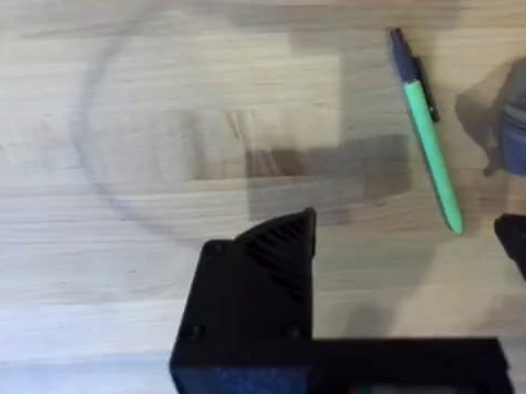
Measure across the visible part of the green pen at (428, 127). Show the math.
True size ≈ 14.4 cm
Endpoints: (397, 29), (461, 231)
Size in the image = √((461 − 397)² + (231 − 29)²) = 212 px
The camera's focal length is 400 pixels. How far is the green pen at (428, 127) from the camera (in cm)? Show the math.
Depth = focal length × true size ÷ size in the image = 400 × 14.4 ÷ 212 = 27.2 cm
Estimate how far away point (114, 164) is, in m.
0.264
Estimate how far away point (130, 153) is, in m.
0.262
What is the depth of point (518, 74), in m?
0.253
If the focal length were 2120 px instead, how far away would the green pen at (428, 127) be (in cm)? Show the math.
Depth = focal length × true size ÷ size in the image = 2120 × 14.4 ÷ 212 = 144.0 cm
